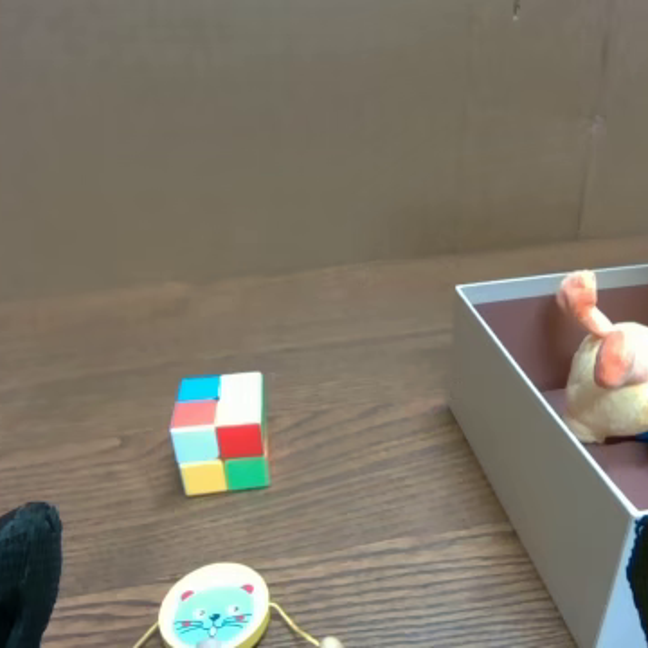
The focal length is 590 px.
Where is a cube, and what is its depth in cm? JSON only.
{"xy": [216, 413], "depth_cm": 32.4}
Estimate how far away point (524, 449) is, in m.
0.282
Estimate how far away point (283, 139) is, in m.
0.551
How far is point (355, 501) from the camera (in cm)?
33.2
